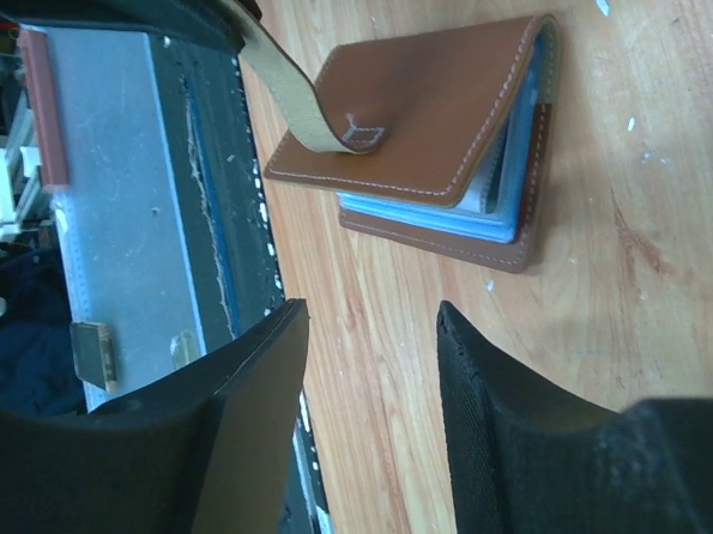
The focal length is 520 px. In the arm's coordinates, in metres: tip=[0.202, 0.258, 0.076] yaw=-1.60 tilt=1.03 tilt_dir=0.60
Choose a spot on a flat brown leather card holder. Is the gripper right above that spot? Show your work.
Flat brown leather card holder: at (424, 91)
Where the gripper would land: (491, 284)
Offset right in the picture ≈ -0.009 m
Offset up in the picture ≈ 0.068 m
Picture right, in the arm's axes = (cos(yaw), sin(yaw)) = (cos(-1.60), sin(-1.60)) = (-0.029, -1.000)
Picture up, in the arm's axes = (-sin(yaw), cos(yaw)) = (1.000, -0.029)
Move = offset right * picture right + offset up * picture up = -0.009 * (-0.029, -1.000) + 0.068 * (1.000, -0.029) = (0.068, 0.007) m
Target = tip + move = (0.202, 0.258) + (0.068, 0.007) = (0.270, 0.265) m
Distance to move = sqrt(0.068^2 + 0.007^2) = 0.068 m
Lined up (within 0.02 m)? 0.068 >= 0.02, so no
